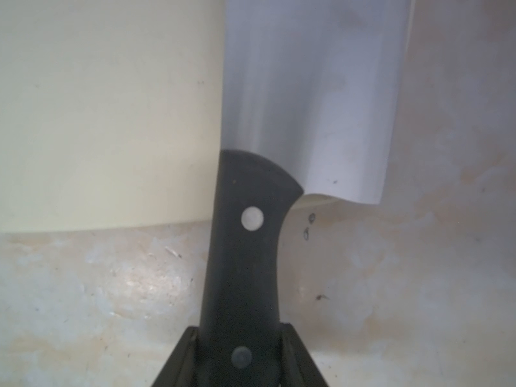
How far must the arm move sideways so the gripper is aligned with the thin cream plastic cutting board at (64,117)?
Approximately 2.8 in to the left.

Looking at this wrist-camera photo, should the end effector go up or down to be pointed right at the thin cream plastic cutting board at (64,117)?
Move up in the image.

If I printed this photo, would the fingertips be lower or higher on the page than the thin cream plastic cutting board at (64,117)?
The fingertips are lower in the photo.

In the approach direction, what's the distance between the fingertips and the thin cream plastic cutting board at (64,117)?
Roughly 1.1 in ahead of the tips.

